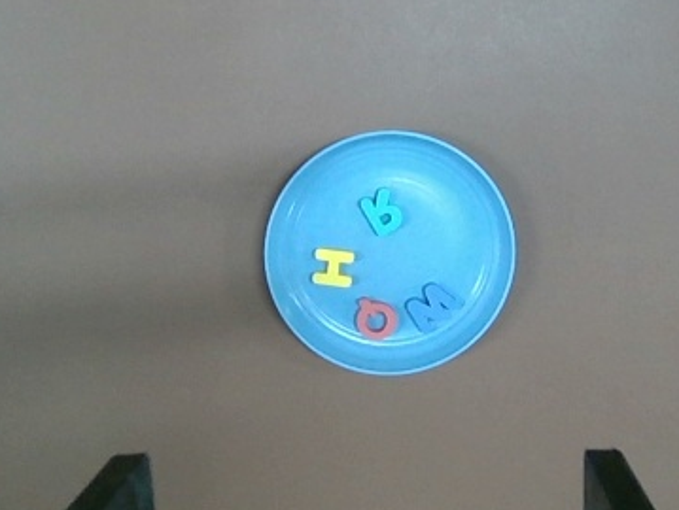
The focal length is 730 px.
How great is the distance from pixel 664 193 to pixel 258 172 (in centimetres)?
33.1

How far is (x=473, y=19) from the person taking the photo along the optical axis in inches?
21.62

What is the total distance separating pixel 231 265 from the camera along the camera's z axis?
60.6 centimetres

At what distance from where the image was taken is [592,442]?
2.067ft

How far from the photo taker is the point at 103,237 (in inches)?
23.81

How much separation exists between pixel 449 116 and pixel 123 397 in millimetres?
354

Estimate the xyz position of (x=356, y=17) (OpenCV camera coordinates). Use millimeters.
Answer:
(13, -183, 554)

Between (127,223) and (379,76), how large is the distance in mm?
231

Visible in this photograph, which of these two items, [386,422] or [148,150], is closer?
[148,150]

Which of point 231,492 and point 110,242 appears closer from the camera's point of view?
point 110,242

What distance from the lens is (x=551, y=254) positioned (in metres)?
0.59

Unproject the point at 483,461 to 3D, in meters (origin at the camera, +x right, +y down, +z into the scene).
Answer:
(0.125, 0.178, 0.638)

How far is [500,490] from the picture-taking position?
2.113ft

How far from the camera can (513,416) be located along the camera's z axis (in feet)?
2.06

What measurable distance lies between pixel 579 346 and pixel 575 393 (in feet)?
0.14

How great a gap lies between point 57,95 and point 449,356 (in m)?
0.37

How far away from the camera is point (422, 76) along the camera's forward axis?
0.56m

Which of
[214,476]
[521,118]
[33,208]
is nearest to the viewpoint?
[521,118]

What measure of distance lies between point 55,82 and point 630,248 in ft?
1.56

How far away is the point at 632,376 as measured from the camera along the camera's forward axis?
0.61 metres

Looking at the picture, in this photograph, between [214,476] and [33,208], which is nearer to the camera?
[33,208]

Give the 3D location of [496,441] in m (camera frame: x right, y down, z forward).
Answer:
(0.136, 0.160, 0.633)

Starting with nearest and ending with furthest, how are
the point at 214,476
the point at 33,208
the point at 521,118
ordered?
the point at 521,118 → the point at 33,208 → the point at 214,476
